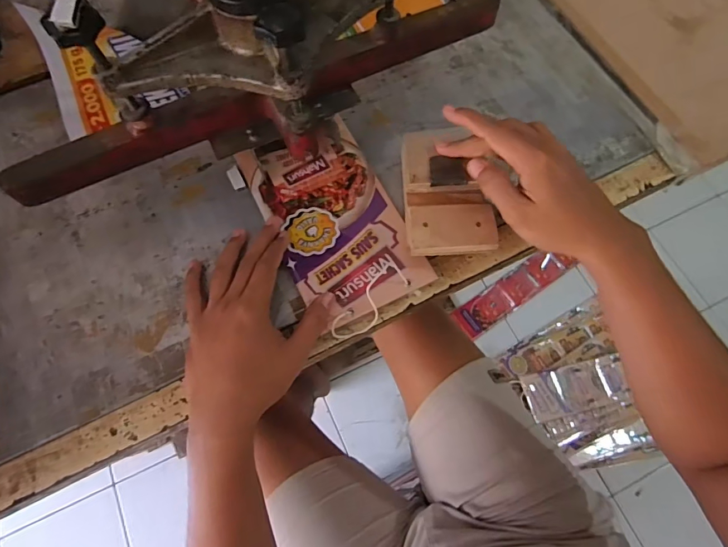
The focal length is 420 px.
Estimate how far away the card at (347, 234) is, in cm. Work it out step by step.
Edges: (274, 143), (379, 314)
Physical span ≈ 20.5 cm
Apparent span = √((379 − 274)² + (314 − 143)²) = 201 px
Depth = focal length × physical span ÷ apparent span = 420 × 20.5 ÷ 201 = 42.8 cm
